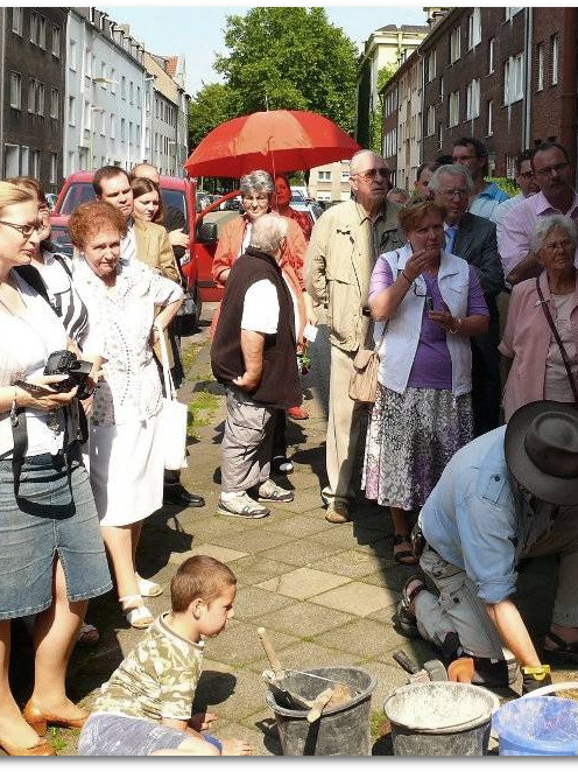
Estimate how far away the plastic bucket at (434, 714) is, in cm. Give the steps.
Edge pixels: (383, 707), (498, 707)
True span ≈ 39.5 cm
Apparent span = 498 − 383 = 115 px
Focal length ≈ 1090 px
Distance = focal length × true span ÷ apparent span = 1090 × 39.5 ÷ 115 = 374.4 cm
